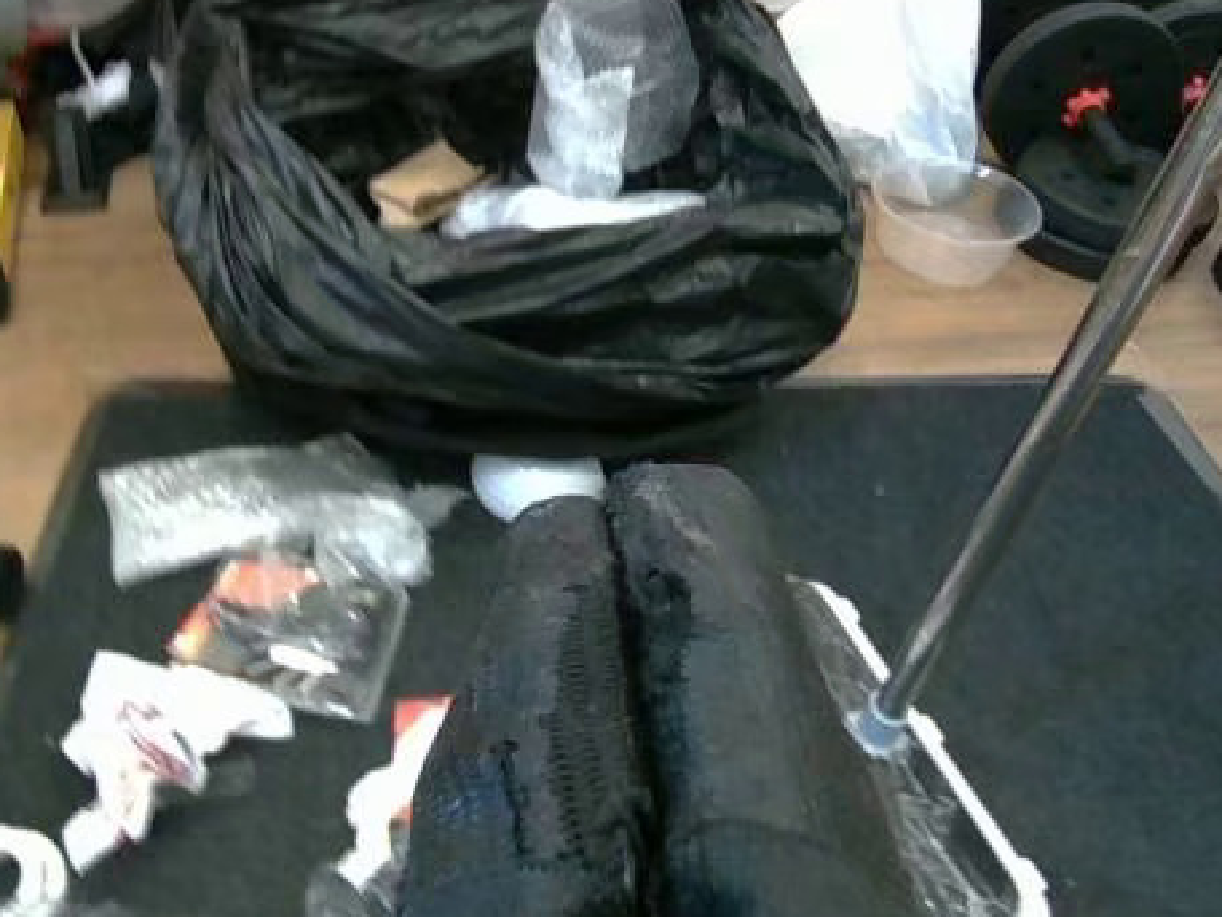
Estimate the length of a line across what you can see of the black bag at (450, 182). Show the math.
Physical size ≈ 47.6 cm
Edges: (160, 201), (842, 158)
Size in pixels = √((842 − 160)² + (201 − 158)²) = 683 px
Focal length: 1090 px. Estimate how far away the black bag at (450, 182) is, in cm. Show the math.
Depth = focal length × physical size ÷ size in pixels = 1090 × 47.6 ÷ 683 = 76.0 cm
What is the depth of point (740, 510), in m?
0.086
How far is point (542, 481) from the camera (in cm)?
78.1
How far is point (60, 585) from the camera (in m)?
0.730
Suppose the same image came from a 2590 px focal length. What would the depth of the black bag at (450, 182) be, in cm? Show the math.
Depth = focal length × physical size ÷ size in pixels = 2590 × 47.6 ÷ 683 = 180.5 cm
